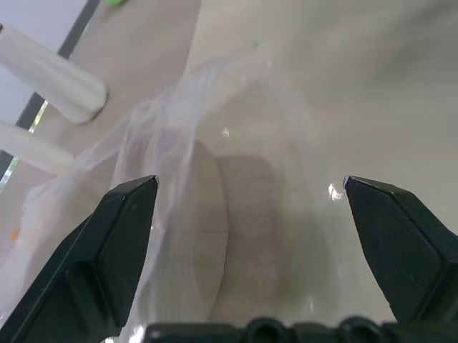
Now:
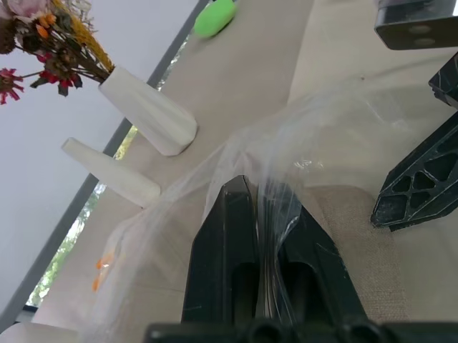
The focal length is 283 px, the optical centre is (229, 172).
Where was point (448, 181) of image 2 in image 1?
moved
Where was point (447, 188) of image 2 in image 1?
moved
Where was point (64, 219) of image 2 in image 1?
out of view
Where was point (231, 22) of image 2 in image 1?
out of view
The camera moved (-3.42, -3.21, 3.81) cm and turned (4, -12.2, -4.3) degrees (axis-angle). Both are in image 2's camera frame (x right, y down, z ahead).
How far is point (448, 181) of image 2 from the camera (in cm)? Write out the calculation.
In image 1: it moved, so can't triangulate
Estimated depth ≈ 11.2 cm
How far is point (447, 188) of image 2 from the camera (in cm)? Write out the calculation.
In image 1: it moved, so can't triangulate
Estimated depth ≈ 11.3 cm
